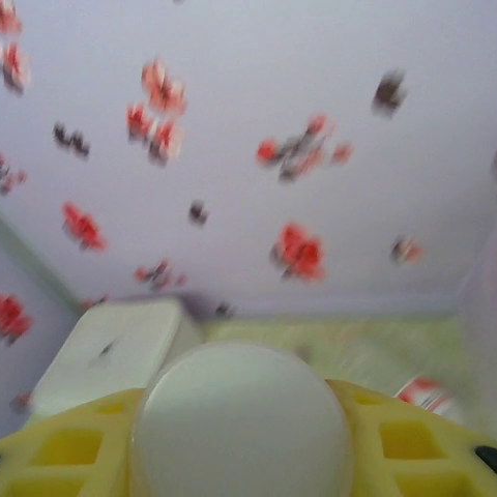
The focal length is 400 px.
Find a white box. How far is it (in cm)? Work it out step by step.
Position in the image: (119, 344)
Endpoints: (48, 368), (195, 324)
Apparent size = sqrt((195 - 48)^2 + (368 - 324)^2) = 153 px
True size: about 28.4 cm
Distance from the camera = focal length * true size / apparent size = 400 * 28.4 / 153 = 74.2 cm
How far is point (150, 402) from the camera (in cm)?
7.2
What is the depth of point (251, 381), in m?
0.07
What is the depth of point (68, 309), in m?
0.97
